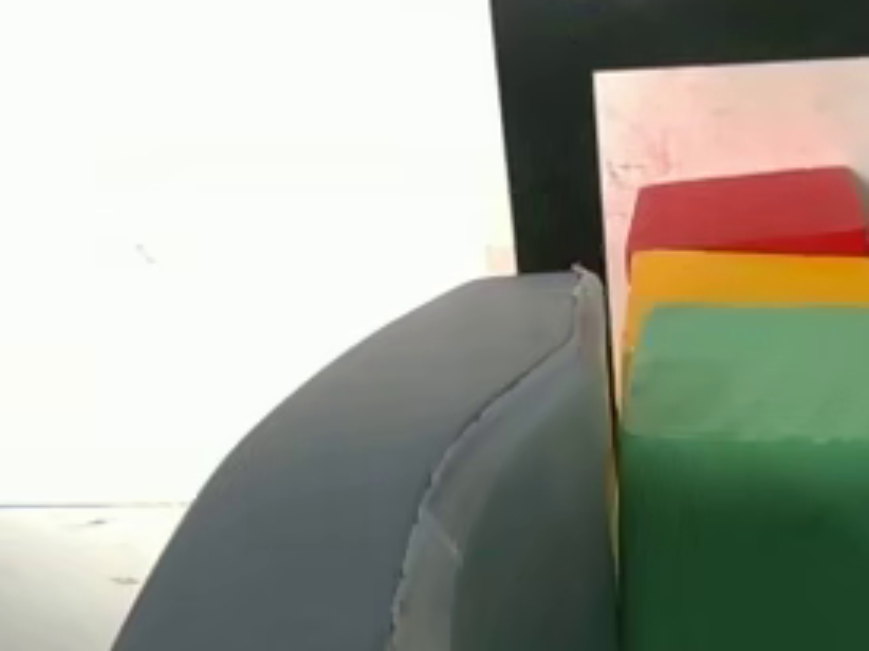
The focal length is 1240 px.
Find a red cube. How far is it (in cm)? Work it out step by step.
Location: (788, 208)
Opposite edges: (635, 211), (861, 211)
Apparent size = 861 - 635 = 226 px
True size: about 4.1 cm
Distance = focal length * true size / apparent size = 1240 * 4.1 / 226 = 22.5 cm
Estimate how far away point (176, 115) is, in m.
0.24
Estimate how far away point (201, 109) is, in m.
0.24
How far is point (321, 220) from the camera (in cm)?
24.9
